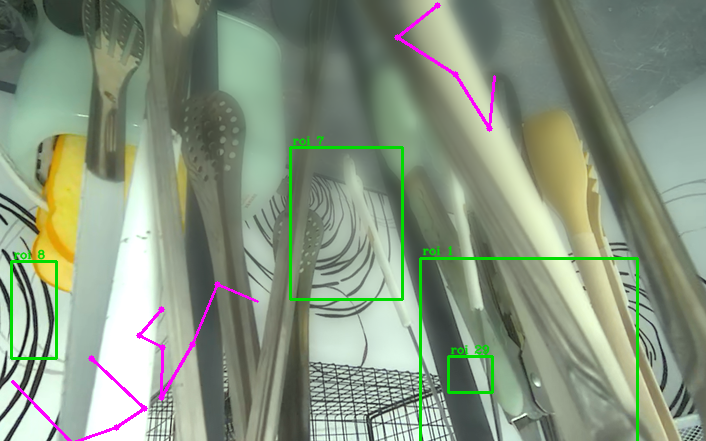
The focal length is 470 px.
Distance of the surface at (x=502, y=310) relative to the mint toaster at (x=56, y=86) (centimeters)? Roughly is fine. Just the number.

32

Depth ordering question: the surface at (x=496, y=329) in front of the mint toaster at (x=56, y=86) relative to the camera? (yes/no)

Yes.

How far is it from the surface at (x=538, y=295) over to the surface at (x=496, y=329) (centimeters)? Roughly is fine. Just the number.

15

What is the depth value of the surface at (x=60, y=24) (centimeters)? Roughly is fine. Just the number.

31

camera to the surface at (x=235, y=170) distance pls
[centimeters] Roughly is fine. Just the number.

21

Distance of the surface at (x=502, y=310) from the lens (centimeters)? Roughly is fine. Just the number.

28

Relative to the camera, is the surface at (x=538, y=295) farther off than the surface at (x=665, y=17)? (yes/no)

No.

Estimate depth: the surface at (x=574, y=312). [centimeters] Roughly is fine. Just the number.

12

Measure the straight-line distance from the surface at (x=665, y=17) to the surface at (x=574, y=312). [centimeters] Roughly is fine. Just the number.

61

